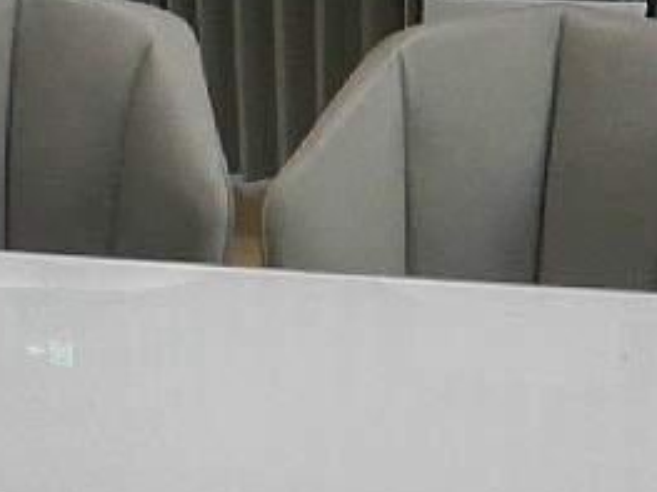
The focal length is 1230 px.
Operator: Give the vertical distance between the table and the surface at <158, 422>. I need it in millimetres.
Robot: About 0 millimeters.
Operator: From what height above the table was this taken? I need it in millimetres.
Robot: About 273 millimeters.
